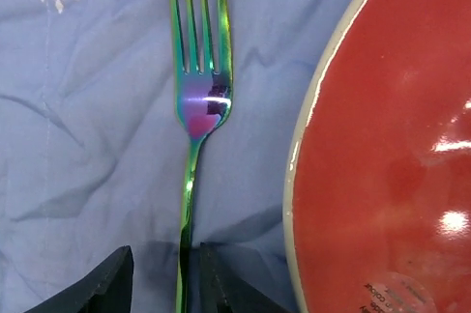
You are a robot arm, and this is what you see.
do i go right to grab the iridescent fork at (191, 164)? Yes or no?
Yes.

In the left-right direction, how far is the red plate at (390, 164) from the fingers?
Right: 6.6 cm.

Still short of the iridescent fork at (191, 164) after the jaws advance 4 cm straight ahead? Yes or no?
No.

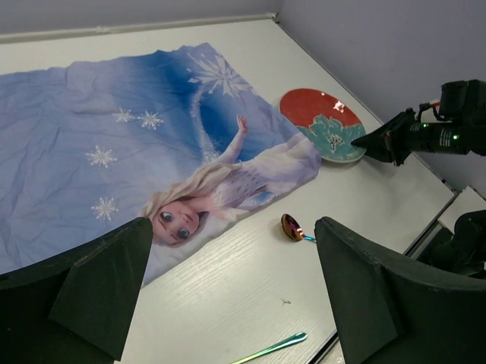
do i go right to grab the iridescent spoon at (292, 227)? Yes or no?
Yes.

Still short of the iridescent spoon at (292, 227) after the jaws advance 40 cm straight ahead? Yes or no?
No.

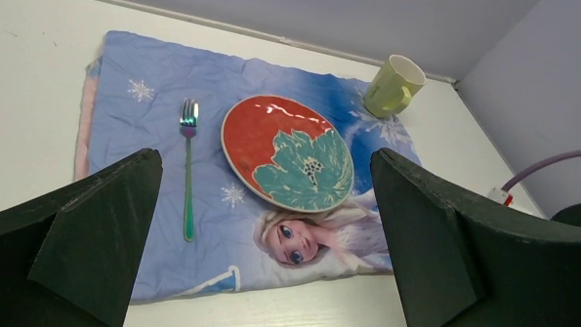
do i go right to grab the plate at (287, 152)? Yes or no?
Yes.

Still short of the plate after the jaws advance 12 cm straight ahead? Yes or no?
Yes.

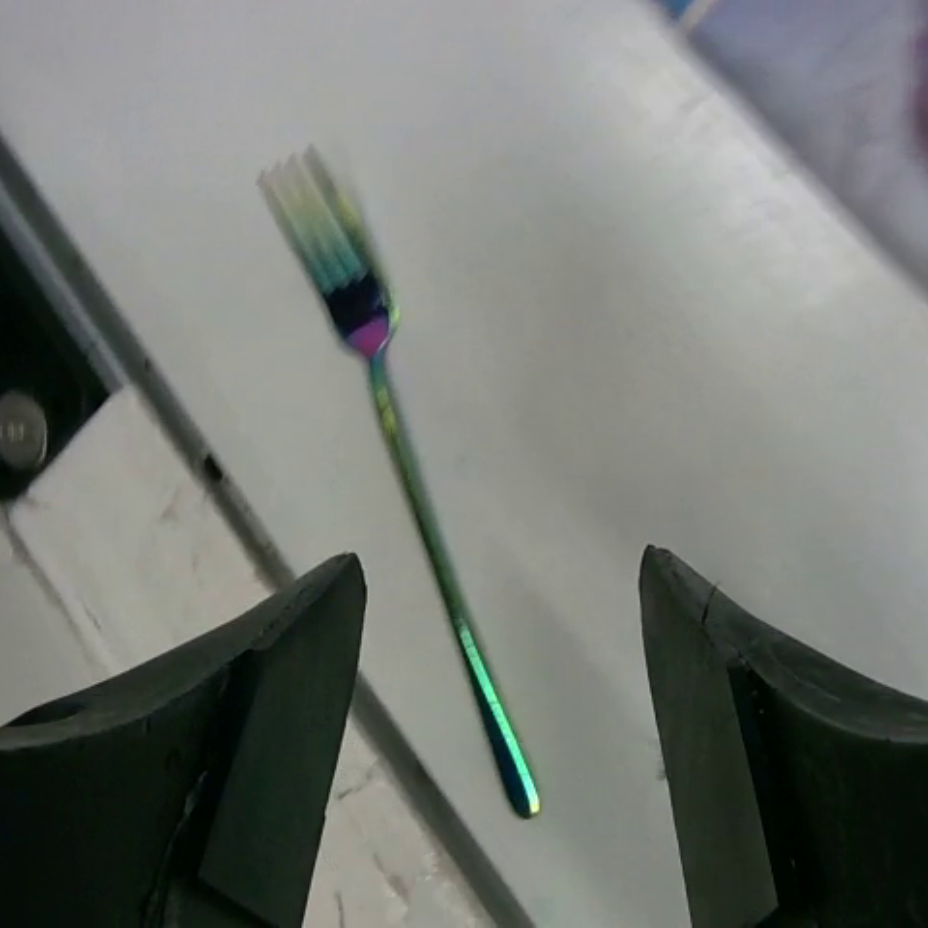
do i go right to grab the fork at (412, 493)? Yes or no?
No.

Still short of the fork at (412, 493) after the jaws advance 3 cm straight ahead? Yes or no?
Yes.

